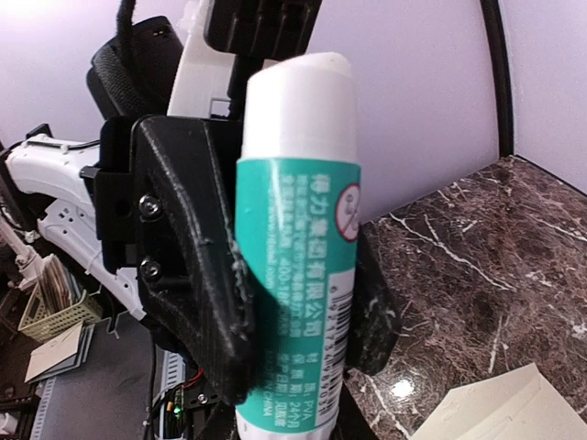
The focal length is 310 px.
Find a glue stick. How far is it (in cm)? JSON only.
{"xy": [298, 171], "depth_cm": 4.7}
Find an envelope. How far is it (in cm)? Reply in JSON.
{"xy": [61, 347], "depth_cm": 56.3}
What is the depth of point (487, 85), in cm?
55.1
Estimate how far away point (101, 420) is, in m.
0.407
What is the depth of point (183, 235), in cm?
6.1
